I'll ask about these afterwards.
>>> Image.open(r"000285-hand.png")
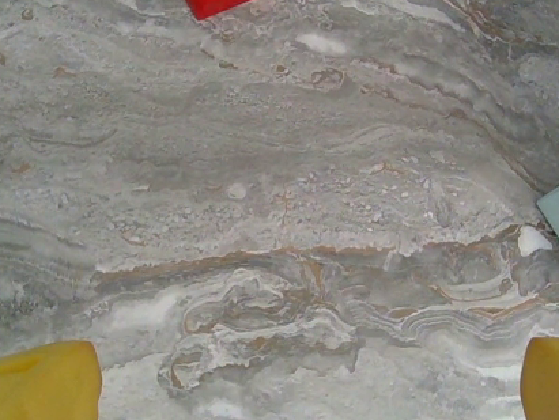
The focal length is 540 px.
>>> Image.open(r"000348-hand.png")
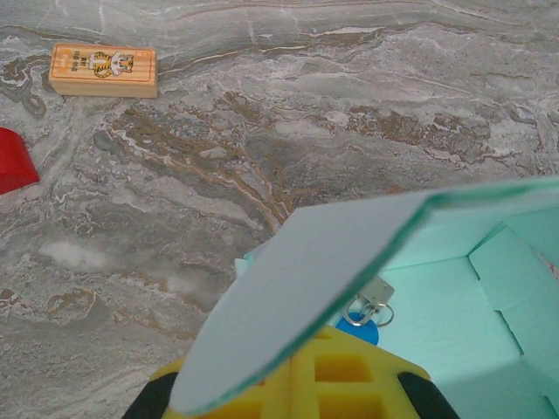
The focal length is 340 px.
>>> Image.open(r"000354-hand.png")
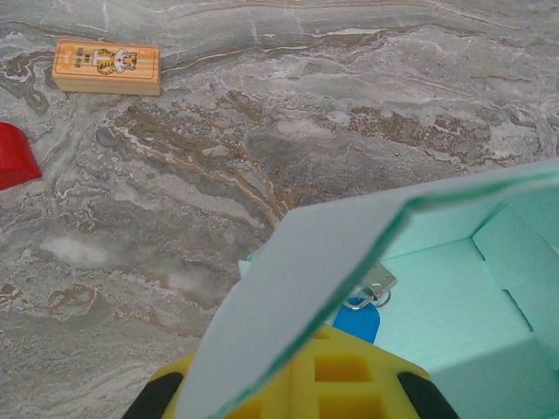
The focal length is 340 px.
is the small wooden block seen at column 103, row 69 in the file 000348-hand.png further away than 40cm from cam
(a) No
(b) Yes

a

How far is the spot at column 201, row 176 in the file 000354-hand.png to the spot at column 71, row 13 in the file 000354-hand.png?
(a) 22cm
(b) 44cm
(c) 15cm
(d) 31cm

c

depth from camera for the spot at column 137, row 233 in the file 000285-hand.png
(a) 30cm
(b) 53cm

a

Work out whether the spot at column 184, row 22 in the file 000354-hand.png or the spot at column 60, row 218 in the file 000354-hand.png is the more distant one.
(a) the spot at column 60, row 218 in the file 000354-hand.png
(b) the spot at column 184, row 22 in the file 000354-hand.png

b

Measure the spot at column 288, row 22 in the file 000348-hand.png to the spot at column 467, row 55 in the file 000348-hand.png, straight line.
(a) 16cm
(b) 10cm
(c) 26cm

a

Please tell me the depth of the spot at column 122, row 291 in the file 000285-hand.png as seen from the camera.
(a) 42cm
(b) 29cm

b

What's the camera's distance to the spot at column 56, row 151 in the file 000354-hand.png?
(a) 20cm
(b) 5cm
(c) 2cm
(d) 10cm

a

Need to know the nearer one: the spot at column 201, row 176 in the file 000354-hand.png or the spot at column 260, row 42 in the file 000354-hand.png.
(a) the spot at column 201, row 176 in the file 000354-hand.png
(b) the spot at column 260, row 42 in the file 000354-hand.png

a

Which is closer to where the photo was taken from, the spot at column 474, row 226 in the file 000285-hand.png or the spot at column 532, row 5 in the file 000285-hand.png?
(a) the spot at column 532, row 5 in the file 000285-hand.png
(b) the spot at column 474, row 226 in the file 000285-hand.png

b

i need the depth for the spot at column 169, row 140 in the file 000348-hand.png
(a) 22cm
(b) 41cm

a

